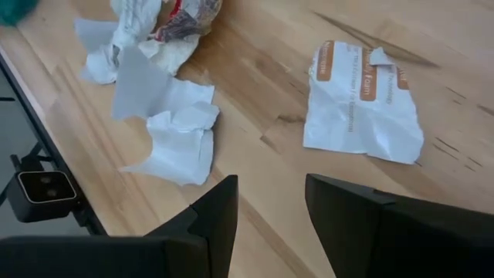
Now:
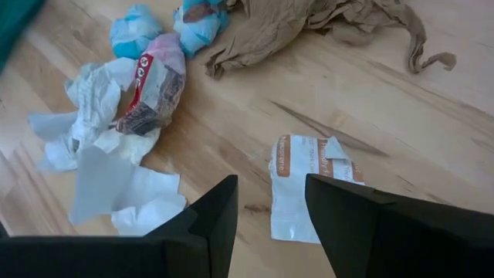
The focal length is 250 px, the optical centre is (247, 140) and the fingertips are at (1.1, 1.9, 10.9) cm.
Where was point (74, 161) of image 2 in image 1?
[113, 74]
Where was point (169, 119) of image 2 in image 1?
[208, 28]
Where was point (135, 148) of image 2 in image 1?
[173, 57]
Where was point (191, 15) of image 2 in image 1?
out of view
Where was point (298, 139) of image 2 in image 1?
[342, 45]
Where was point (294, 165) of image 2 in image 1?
[336, 70]
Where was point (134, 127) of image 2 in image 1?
[175, 32]
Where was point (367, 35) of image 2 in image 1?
out of view
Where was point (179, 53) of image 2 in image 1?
out of view
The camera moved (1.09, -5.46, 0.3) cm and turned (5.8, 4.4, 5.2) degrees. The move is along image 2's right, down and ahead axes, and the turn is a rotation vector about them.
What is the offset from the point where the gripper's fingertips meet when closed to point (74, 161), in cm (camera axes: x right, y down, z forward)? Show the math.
Same point in image 1: (113, 74)
Lens distortion: small
With the camera's turn undone = (113, 74) rotated by (-5.8, -4.4, -5.2) degrees = (86, 112)
Disparity in y = 112 - 161 = -49 px
Pixels from centre = 112 - 140 = -28 px
Depth = (focal length * move down - pixels from centre * move ahead) / disparity = (250 * (-5.46) - (-28) * 0.3) / (-49) = (-1365 - (-8.4)) / (-49) = -1356.6 / (-49) = 27.7 cm
Right of the camera ~ -19.4 cm
Down from the camera ~ 2.4 cm
From the fingertips = (right, down, depth) - fingertips = (-19.4, 2.4, 27.7) - (1.1, 1.9, 10.9) = (-20.5, 0.5, 16.8) cm
Between the fingers? no
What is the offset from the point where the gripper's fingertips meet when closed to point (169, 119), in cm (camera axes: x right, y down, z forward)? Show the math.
Same point in image 1: (208, 28)
Lens distortion: small
With the camera's turn undone = (208, 28) rotated by (-5.8, -4.4, -5.2) degrees = (181, 60)
Disparity in y = 60 - 119 = -59 px
Pixels from centre = 60 - 140 = -80 px
Depth = (focal length * move down - pixels from centre * move ahead) / disparity = (250 * (-5.46) - (-80) * 0.3) / (-59) = (-1365 - (-24)) / (-59) = -1341 / (-59) = 22.7 cm
Right of the camera = (x - centre x) * depth / focal length = (169 - 247) * 22.7 / 250 = -7.1 cm
Down from the camera = (y - centre y) * depth / focal length = (119 - 140) * 22.7 / 250 = -1.9 cm
From the fingertips = (right, down, depth) - fingertips = (-7.1, -1.9, 22.7) - (1.1, 1.9, 10.9) = (-8.2, -3.8, 11.8) cm
Between the fingers? no
